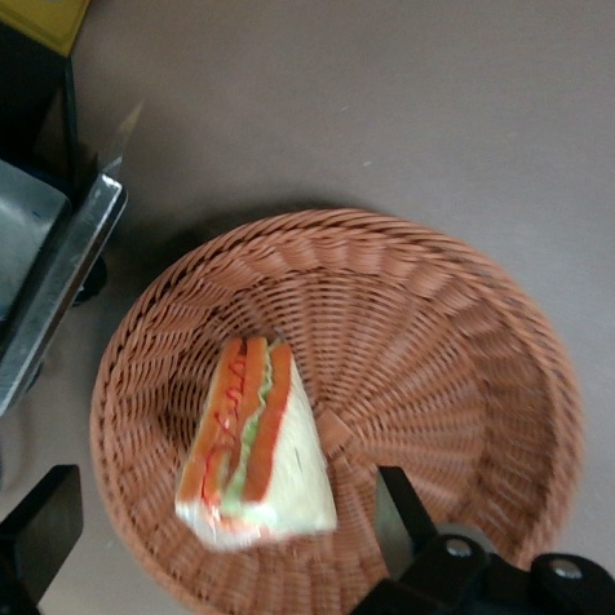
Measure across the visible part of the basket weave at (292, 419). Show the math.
True size: about 28.7 cm
Endpoints: (97, 473), (561, 347)
Size in the image = sqrt((561 - 97)^2 + (473 - 347)^2) = 481 px
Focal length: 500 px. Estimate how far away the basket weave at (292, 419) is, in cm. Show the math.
Depth = focal length * true size / size in the image = 500 * 28.7 / 481 = 29.8 cm
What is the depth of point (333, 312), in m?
0.32
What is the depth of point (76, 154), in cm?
32.9
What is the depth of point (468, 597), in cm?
9.2
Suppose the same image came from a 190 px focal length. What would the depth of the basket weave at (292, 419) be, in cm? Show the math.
Depth = focal length * true size / size in the image = 190 * 28.7 / 481 = 11.3 cm
